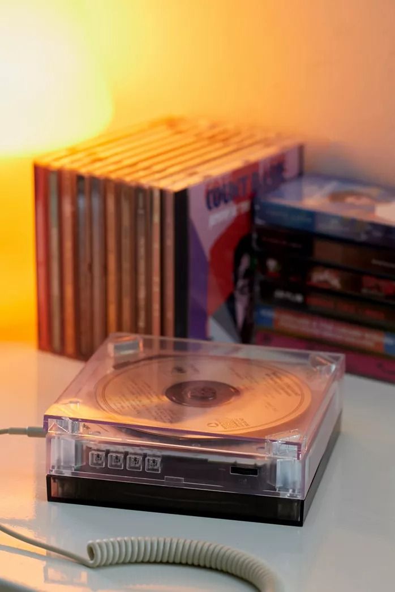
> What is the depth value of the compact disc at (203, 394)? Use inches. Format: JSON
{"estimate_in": 30.8}
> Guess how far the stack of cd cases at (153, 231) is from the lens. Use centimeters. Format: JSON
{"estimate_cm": 89.2}
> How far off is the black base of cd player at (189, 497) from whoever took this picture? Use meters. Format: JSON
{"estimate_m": 0.737}
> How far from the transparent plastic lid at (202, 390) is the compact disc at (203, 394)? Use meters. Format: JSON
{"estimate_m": 0.006}
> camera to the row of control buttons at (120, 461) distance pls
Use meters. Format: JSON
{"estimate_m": 0.740}
